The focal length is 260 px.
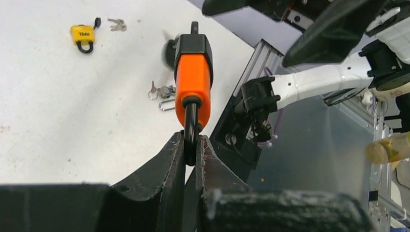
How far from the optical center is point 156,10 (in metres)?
0.727

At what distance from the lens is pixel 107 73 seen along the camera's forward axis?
59.4 cm

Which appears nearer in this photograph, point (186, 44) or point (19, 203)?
point (19, 203)

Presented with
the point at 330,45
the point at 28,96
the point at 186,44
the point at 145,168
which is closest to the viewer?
the point at 145,168

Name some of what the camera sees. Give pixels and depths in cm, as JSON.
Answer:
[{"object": "yellow padlock", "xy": [83, 35], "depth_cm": 58.0}]

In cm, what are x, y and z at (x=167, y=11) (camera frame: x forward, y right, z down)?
(74.2, -10.7, -30.1)

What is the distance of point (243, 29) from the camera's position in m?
0.846

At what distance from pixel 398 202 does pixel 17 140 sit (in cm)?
103.1

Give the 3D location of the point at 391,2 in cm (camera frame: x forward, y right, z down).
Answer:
(29.6, 21.4, -13.0)

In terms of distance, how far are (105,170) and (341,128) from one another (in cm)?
72.8

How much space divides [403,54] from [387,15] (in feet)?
0.567

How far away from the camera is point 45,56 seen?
1.806ft

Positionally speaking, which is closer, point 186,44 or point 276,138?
point 186,44

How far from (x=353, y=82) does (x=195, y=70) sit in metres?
0.482

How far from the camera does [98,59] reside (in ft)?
1.964

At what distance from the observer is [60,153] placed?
0.493 meters

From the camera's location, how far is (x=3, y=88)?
49.5 centimetres

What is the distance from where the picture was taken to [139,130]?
1.883 feet
